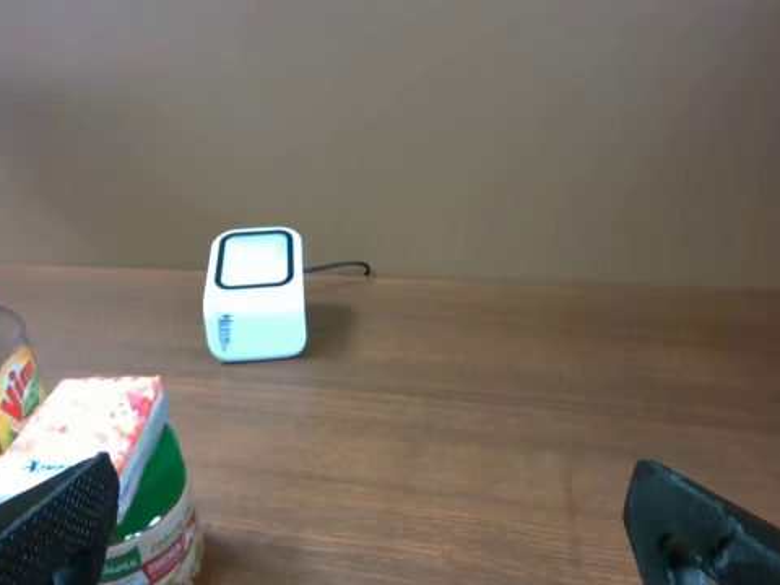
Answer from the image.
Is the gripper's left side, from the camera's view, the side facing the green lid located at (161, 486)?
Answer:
Yes.
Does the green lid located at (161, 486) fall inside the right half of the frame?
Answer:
No.
